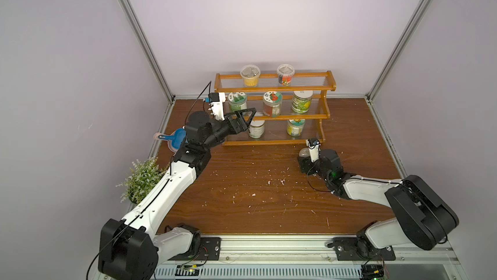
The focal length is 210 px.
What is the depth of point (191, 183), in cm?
55.7
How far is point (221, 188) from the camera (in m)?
0.897
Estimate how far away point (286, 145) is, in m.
1.027
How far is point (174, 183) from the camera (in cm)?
50.0
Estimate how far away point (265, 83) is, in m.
0.900
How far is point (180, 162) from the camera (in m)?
0.553
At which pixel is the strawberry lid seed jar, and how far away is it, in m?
(272, 100), 0.888 m
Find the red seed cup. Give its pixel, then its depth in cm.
(285, 71), 84.1 cm
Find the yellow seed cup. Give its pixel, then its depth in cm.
(250, 73), 83.7 cm
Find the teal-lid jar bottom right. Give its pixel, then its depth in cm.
(295, 128), 99.4 cm
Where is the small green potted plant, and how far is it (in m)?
(142, 172), 0.757 m
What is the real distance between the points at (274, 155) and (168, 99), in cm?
72.5
